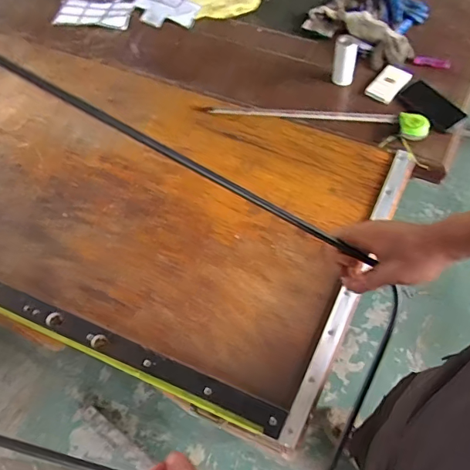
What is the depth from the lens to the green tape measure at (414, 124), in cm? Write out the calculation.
Edges: (398, 126), (430, 126)
Physical size across the line of sight ≈ 6.8 cm
Apparent size = 430 - 398 = 32 px
Focal length ≈ 440 px
Distance from the camera = focal length × physical size / apparent size = 440 × 6.8 / 32 = 93.5 cm
